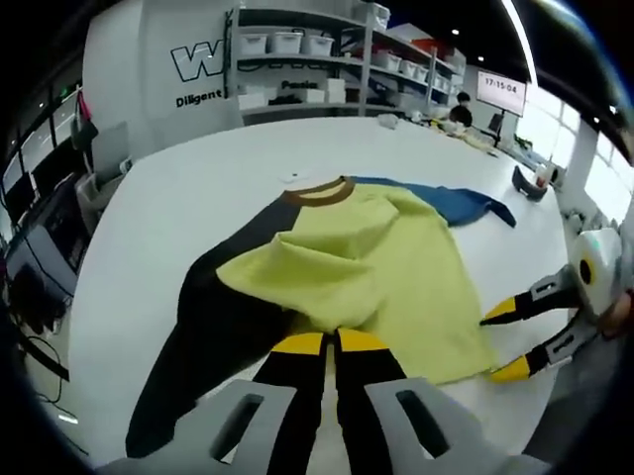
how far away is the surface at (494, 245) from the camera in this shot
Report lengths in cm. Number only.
28.1
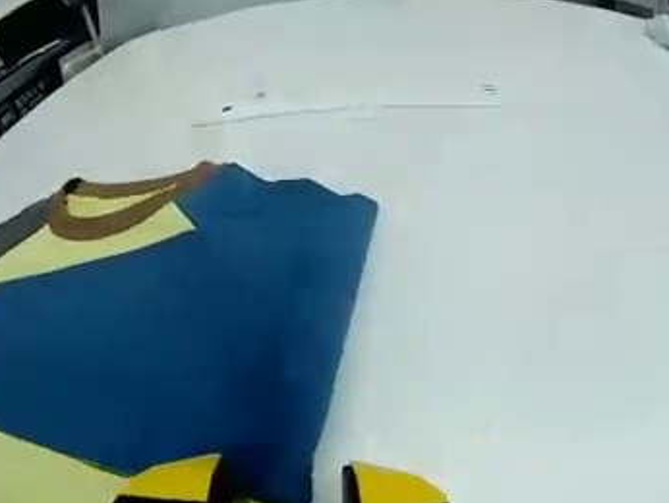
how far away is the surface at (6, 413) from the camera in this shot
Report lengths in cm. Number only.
13.6
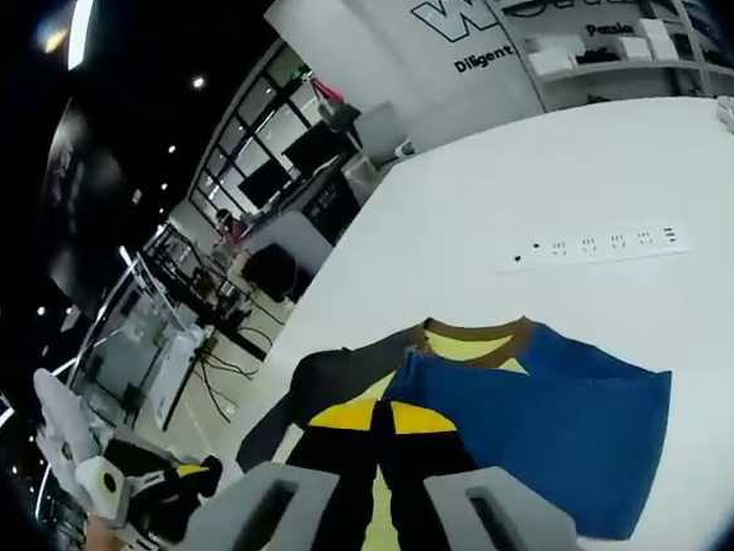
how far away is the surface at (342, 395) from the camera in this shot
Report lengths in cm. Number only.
33.3
